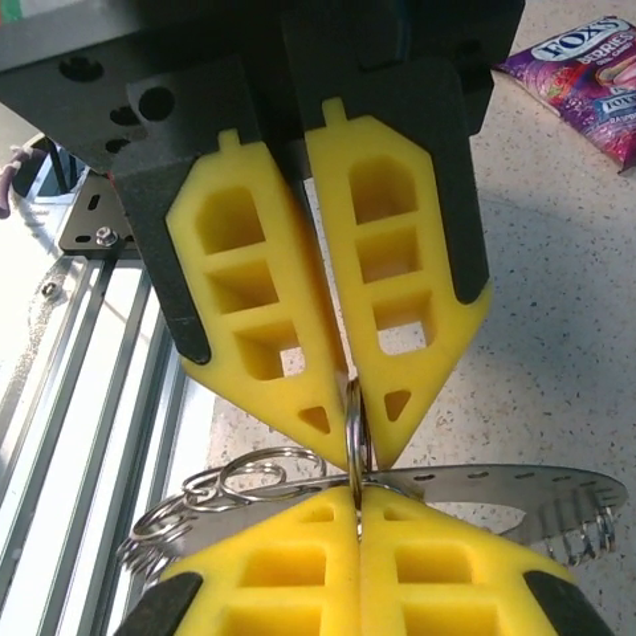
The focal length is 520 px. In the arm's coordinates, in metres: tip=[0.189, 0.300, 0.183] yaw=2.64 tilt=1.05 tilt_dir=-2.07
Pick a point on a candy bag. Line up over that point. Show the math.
Candy bag: pixel (626, 89)
Going straight down, the gripper lands at: (361, 607)
Gap right in the image ≈ 0.204 m
Gap up in the image ≈ 0.340 m
Image right, in the arm's axes = (cos(yaw), sin(yaw)) = (cos(2.64), sin(2.64)) = (-0.877, 0.481)
Image up, in the arm's axes = (-sin(yaw), cos(yaw)) = (-0.481, -0.877)
Move = gap right × image right + gap up × image up = 0.204 × (-0.877, 0.481) + 0.340 × (-0.481, -0.877) = (-0.342, -0.200) m
New position = tip + move = (0.189, 0.300) + (-0.342, -0.200) = (-0.153, 0.100) m
Length of the move = √((-0.342)² + (-0.200)²) = 0.396 m
Lined up already (within 0.02 m)? 0.396 ≥ 0.02, so no
